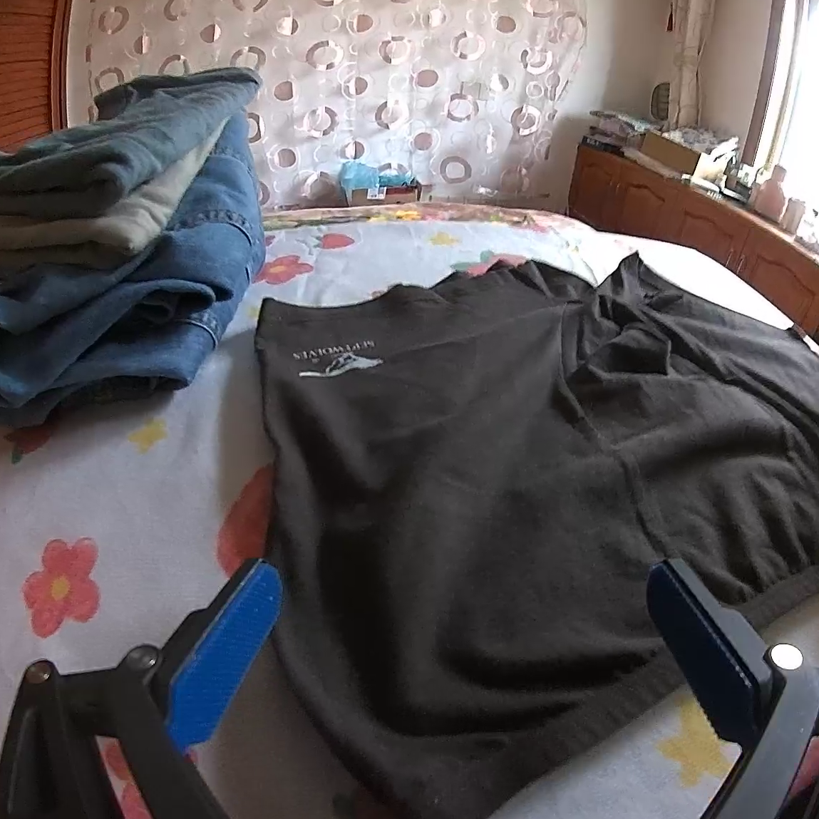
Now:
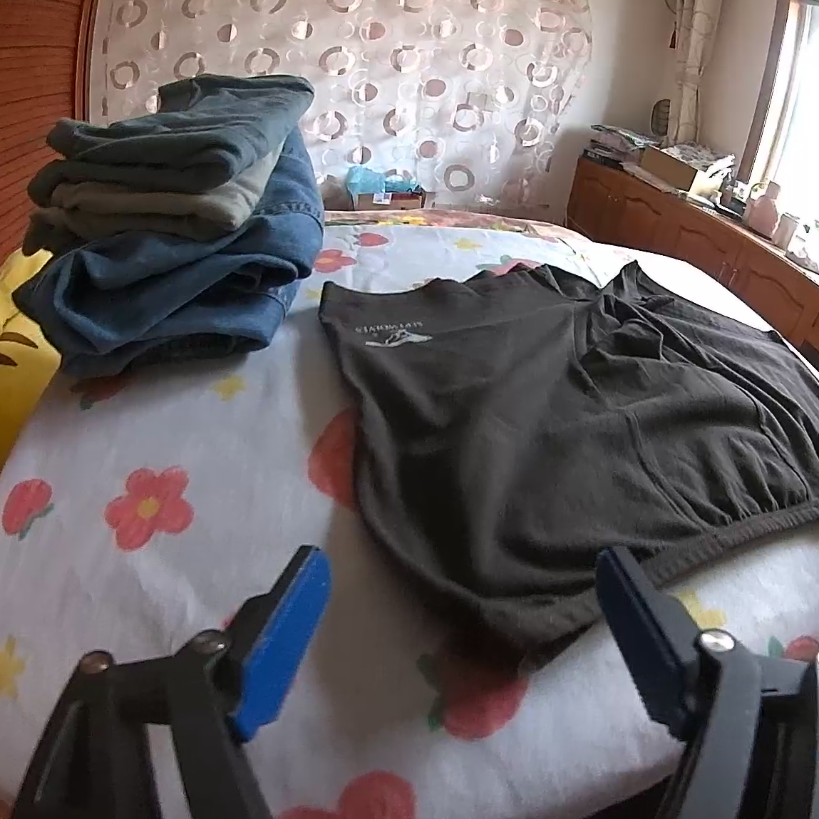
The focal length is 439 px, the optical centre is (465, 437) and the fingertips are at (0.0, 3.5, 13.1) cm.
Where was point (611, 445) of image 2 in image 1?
[601, 503]
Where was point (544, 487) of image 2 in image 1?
[506, 572]
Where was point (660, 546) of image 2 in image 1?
[655, 646]
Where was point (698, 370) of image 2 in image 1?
[714, 385]
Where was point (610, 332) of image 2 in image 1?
[606, 342]
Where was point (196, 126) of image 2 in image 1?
[100, 137]
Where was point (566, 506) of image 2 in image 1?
[534, 598]
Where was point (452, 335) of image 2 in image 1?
[407, 356]
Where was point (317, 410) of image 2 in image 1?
[236, 465]
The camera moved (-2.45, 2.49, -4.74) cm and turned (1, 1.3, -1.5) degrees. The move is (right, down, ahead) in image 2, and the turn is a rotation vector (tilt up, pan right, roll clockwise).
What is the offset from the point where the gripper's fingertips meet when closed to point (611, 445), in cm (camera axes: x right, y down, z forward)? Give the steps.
Match in image 1: (601, 503)
Lens distortion: small
Corrected for the turn = (601, 503) rotated by (-1, -1.3, 1.5) degrees = (589, 514)
Disparity in y = 514 − 445 = 69 px
Pixels from centre = 514 − 437 = 77 px
Depth = (focal length × move down − pixels from centre × move ahead) / disparity = (439 × 2.49 − 77 × (-4.74)) / 69 = (1093.11 − (-364.98)) / 69 = 1458.09 / 69 = 21.1 cm
Right of the camera ≈ 7.4 cm
Down from the camera ≈ 0.4 cm
Offset = (right, down, depth) − fingertips = (7.4, 0.4, 21.1) − (0.0, 3.5, 13.1) = (7.4, -3.1, 8.0) cm
Would the fingertips close on that exact spot? no
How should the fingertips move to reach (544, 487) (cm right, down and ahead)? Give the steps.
Match in image 1: (506, 572)
Lens distortion: small
Corrected for the turn = (506, 572) rotated by (-1, -1.3, 1.5) degrees = (493, 581)
Disparity in y = 581 − 487 = 94 px
Pixels from centre = 581 − 437 = 144 px
Depth = (focal length × move down − pixels from centre × move ahead) / disparity = (439 × 2.49 − 144 × (-4.74)) / 94 = (1093.11 − (-682.56)) / 94 = 1775.67 / 94 = 18.9 cm
Right of the camera = (x − centre x) × depth / focal length = (544 − 465) × 18.9 / 439 = 3.4 cm
Down from the camera = (y − centre y) × depth / focal length = (487 − 437) × 18.9 / 439 = 2.2 cm
Offset = (right, down, depth) − fingertips = (3.4, 2.2, 18.9) − (0.0, 3.5, 13.1) = (3.4, -1.3, 5.8) cm
Would the fingertips close on that exact spot? no
